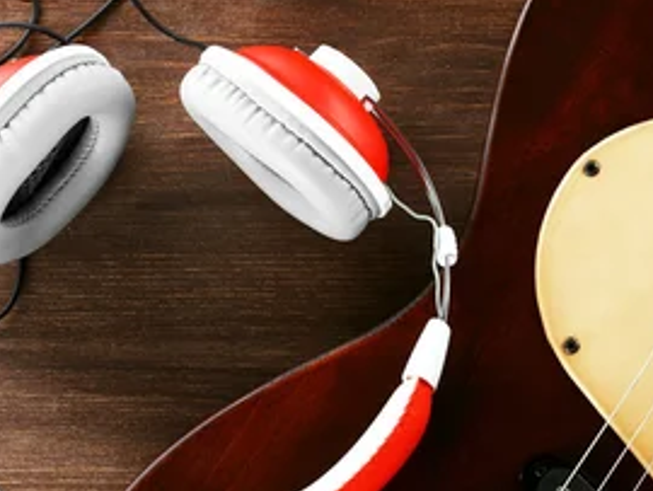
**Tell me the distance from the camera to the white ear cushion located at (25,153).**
66.3cm.

